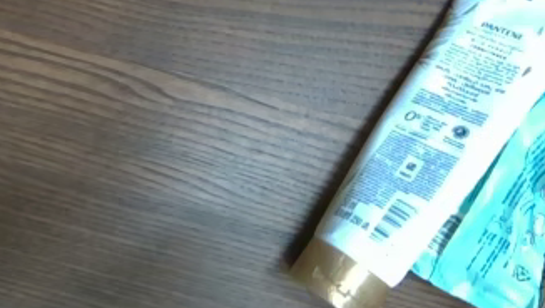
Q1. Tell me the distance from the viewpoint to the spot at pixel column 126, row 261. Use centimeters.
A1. 29.9 cm, roughly.

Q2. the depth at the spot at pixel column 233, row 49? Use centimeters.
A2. Estimated at 31.8 cm.

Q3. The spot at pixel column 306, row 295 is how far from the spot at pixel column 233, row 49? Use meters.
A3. Close to 0.149 m.

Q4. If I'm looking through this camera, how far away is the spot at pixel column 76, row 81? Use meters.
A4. It's roughly 0.297 m from the lens.

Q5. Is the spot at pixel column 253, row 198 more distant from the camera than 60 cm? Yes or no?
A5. No

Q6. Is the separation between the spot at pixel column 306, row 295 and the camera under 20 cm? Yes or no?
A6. No

